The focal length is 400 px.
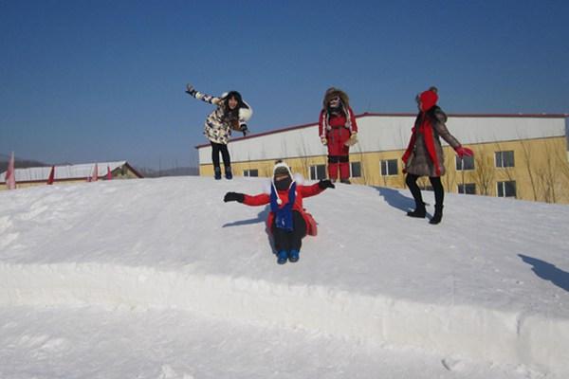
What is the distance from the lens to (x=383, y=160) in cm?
2166

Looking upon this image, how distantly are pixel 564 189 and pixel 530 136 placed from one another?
3.14 meters

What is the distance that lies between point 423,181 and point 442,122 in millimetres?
11696

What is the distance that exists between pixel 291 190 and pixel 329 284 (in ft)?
4.30

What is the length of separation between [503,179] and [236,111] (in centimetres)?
1691

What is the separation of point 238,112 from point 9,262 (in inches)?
155

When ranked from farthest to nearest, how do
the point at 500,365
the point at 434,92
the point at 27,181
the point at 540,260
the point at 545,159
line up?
the point at 27,181
the point at 545,159
the point at 434,92
the point at 540,260
the point at 500,365

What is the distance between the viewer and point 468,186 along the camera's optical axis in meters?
19.8

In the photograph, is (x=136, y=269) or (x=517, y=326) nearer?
(x=517, y=326)

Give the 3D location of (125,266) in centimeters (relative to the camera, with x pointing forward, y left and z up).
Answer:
(437, 172, -84)

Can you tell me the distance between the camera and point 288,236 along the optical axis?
419 centimetres

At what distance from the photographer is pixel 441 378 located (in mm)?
2609

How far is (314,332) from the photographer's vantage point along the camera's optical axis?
334cm

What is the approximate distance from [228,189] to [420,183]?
12.4 m

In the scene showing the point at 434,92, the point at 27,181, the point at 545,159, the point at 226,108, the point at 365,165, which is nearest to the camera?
the point at 434,92

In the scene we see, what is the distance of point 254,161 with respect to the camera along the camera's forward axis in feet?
78.3

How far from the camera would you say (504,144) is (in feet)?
64.1

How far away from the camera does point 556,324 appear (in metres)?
2.64

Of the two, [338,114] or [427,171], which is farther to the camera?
[338,114]

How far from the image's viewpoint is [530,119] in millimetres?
18906

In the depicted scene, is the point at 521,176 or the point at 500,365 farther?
the point at 521,176

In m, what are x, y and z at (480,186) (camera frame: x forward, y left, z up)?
(15.94, -7.75, 0.13)

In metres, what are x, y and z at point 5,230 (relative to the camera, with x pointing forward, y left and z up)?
(6.02, 4.17, -0.62)
